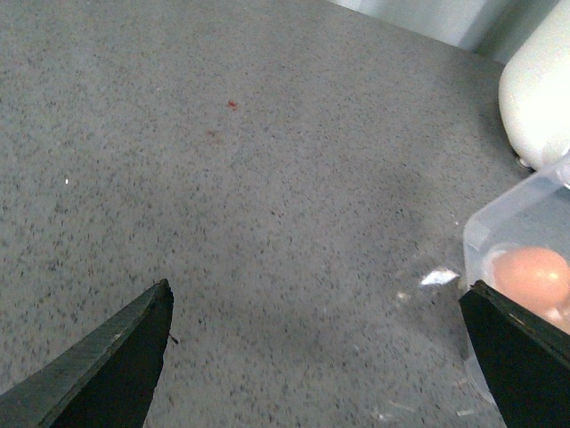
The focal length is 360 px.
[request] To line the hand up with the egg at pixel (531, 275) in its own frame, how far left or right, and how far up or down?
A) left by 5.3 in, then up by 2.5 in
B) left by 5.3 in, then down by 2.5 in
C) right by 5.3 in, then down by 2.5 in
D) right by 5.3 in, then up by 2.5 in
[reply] C) right by 5.3 in, then down by 2.5 in
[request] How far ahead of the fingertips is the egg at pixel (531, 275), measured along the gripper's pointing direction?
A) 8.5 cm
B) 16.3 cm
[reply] A) 8.5 cm
